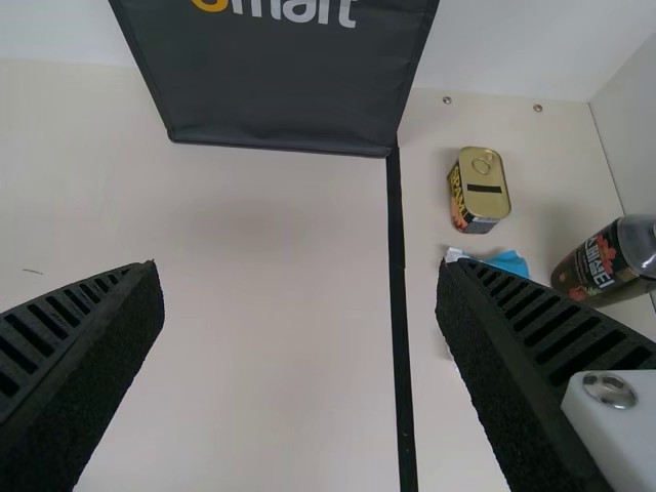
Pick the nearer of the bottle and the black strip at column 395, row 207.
The bottle.
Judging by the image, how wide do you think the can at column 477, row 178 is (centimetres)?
6 cm.
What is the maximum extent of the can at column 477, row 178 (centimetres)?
11 cm.
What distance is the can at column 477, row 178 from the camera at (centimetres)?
48 cm.
